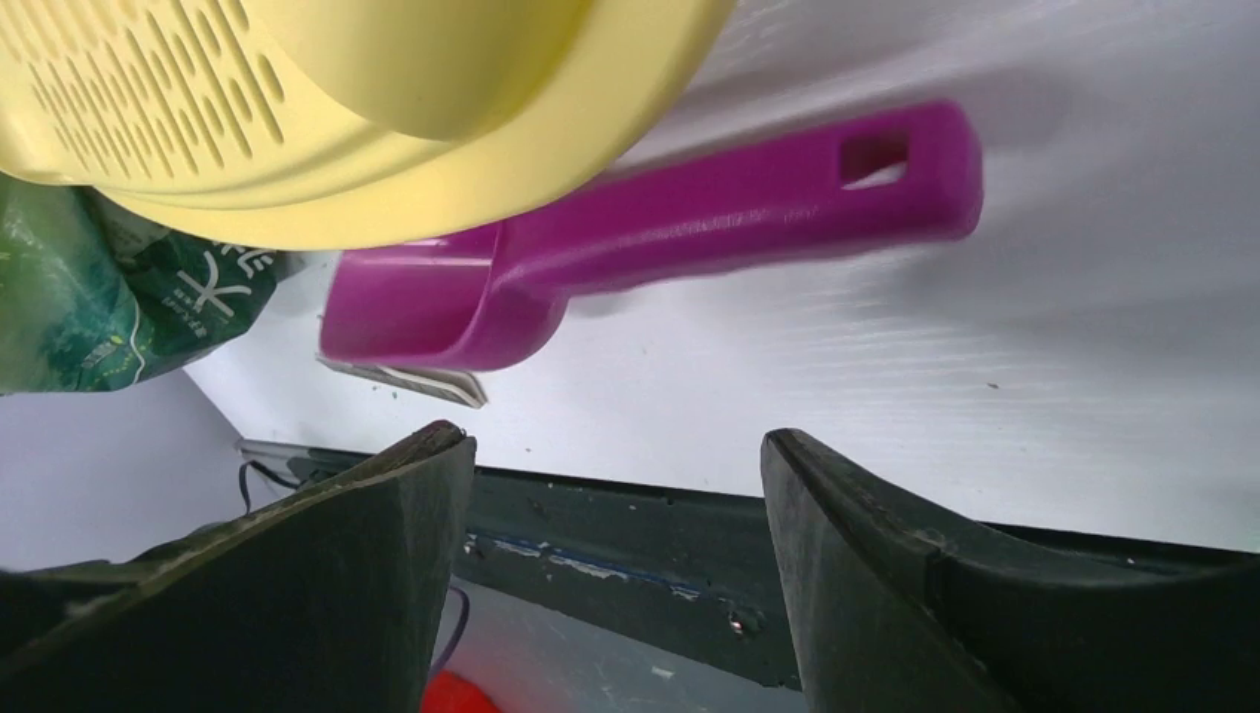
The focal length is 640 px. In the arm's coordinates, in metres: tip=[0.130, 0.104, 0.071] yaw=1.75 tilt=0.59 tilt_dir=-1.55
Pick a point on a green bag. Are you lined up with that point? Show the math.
Green bag: pixel (128, 296)
Going straight down, the gripper lands at: (738, 285)
Gap right in the image ≈ -0.236 m
Gap up in the image ≈ -0.055 m
Image right, in the arm's axes = (cos(yaw), sin(yaw)) = (cos(1.75), sin(1.75)) = (-0.178, 0.984)
Image up, in the arm's axes = (-sin(yaw), cos(yaw)) = (-0.984, -0.178)
Move = gap right × image right + gap up × image up = -0.236 × (-0.178, 0.984) + (-0.055) × (-0.984, -0.178) = (0.096, -0.222) m
New position = tip + move = (0.130, 0.104) + (0.096, -0.222) = (0.226, -0.118) m
Length of the move = √(0.096² + (-0.222)²) = 0.242 m
Lined up (within 0.02 m)? 0.242 ≥ 0.02, so no
